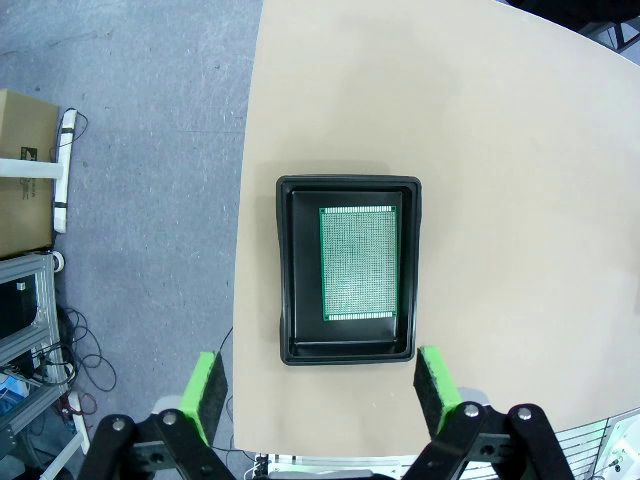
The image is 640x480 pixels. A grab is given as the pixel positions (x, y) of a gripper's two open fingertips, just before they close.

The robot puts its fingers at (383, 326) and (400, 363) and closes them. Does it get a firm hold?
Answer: Yes

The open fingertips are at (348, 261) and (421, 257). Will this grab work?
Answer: Yes

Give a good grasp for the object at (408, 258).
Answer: [[349, 270], [421, 269]]

